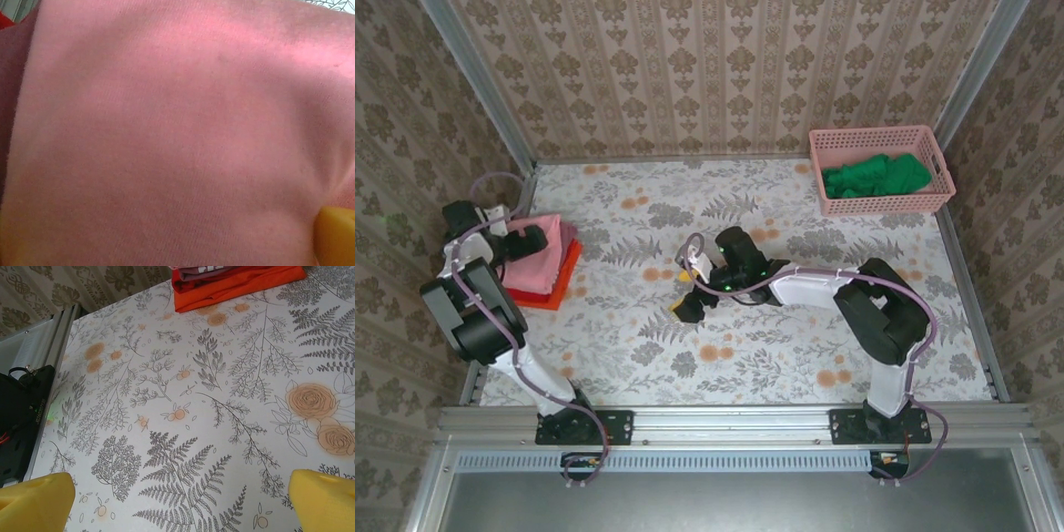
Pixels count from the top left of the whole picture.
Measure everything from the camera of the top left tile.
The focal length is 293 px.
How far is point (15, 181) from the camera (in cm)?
7.7
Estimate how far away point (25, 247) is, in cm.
7.6
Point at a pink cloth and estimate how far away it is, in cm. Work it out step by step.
Pixel: (172, 122)
Opposite edges: (14, 118), (344, 178)
Span in the image = √((344 − 14)² + (178 − 118)²) = 335 px
Actual span ≈ 10.0 cm
Distance from the camera = focal length × actual span / span in the image = 293 × 10.0 / 335 = 8.7 cm
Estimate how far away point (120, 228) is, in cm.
7.4
